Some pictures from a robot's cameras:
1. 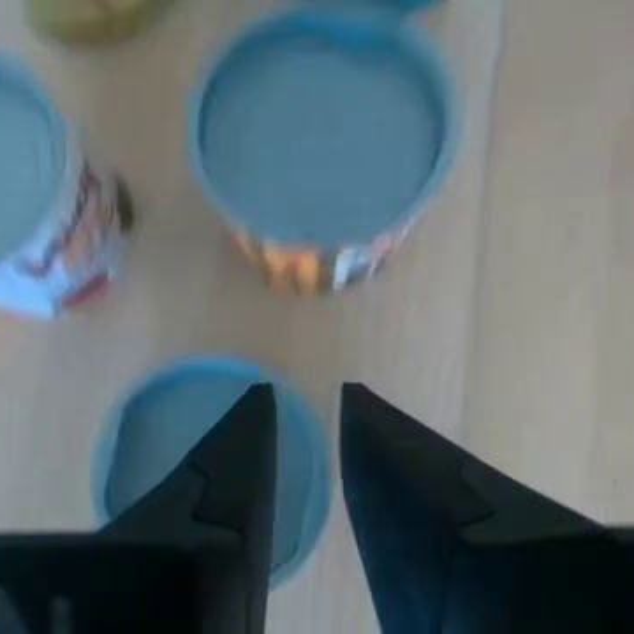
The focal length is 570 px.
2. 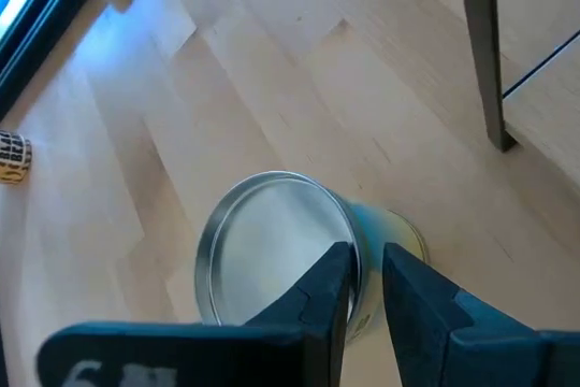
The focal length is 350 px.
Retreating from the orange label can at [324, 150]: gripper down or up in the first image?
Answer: Down.
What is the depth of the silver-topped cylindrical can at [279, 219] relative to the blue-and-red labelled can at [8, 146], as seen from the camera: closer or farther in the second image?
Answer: Closer.
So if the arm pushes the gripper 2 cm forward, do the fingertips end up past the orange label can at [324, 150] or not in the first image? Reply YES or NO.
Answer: NO.
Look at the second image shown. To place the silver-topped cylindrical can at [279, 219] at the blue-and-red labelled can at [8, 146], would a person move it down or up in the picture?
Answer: Up.
